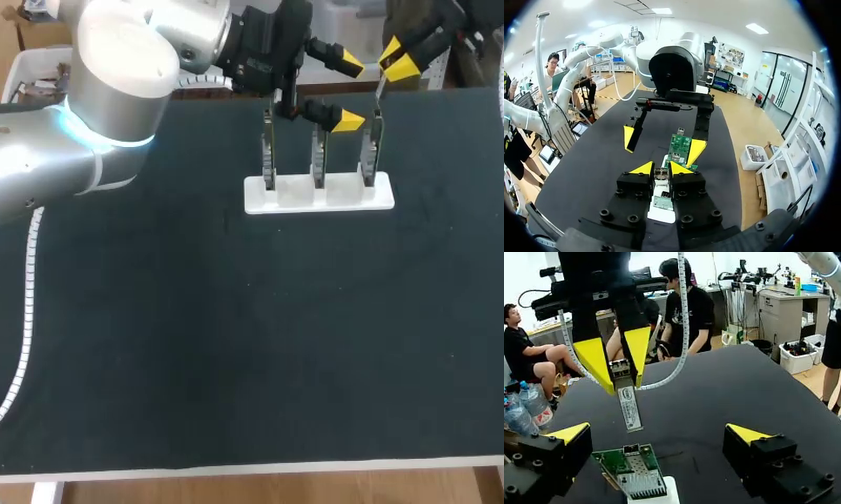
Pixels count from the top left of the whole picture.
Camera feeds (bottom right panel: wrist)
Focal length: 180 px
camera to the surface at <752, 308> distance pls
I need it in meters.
approx. 2.169 meters
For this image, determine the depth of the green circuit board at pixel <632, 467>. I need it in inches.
approx. 7.2 inches
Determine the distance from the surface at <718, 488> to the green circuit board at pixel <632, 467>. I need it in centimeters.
approx. 15.8 centimeters
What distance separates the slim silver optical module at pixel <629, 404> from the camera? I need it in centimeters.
approx. 13.1 centimeters
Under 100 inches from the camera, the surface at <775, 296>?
yes
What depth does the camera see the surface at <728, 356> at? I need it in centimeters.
approx. 61.0 centimeters
